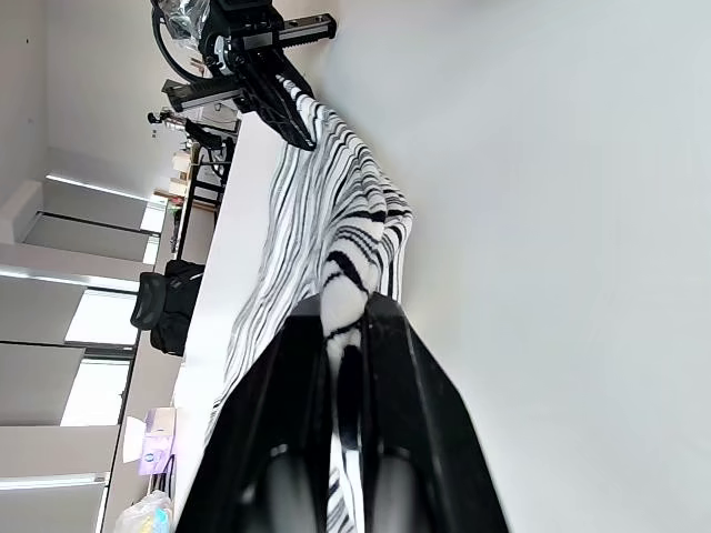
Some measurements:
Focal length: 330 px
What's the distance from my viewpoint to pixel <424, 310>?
13.6 centimetres
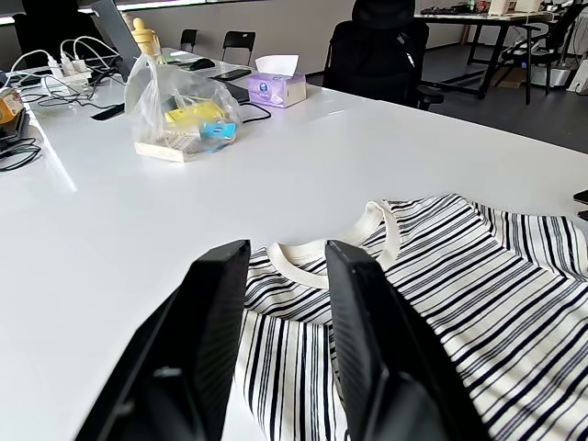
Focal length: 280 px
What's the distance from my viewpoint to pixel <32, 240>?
33.0 centimetres
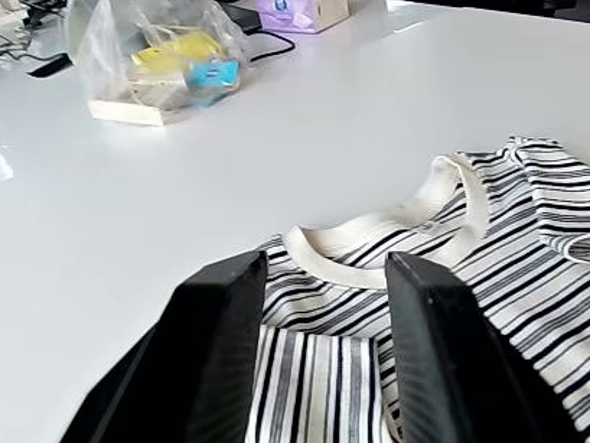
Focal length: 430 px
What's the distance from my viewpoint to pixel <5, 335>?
28.9 centimetres
